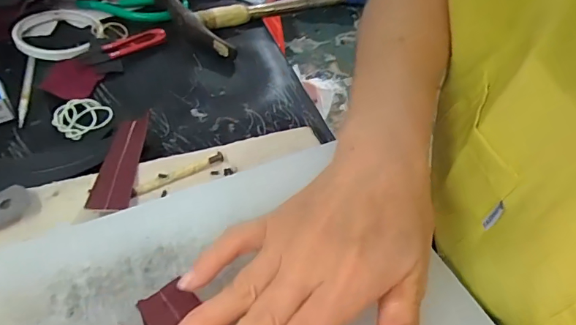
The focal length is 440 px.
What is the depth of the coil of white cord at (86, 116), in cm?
38.2
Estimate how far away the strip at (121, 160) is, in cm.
34.4
